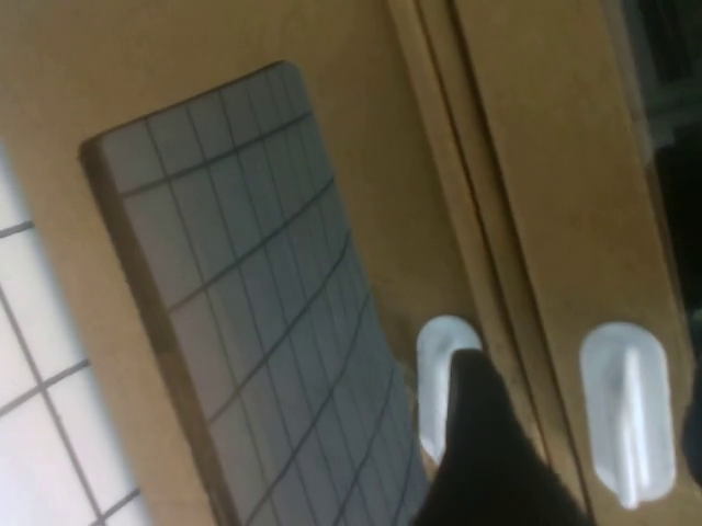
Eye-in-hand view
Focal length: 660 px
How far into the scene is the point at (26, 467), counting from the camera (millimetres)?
Roughly 207 millimeters

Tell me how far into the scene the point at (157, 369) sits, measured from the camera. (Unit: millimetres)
Roughly 209 millimeters

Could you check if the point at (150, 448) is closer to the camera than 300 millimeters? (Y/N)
Y

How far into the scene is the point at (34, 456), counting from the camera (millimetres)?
Roughly 210 millimeters

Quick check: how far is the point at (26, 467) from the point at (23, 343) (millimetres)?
Roughly 38 millimeters

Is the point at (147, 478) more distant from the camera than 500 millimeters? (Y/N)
N

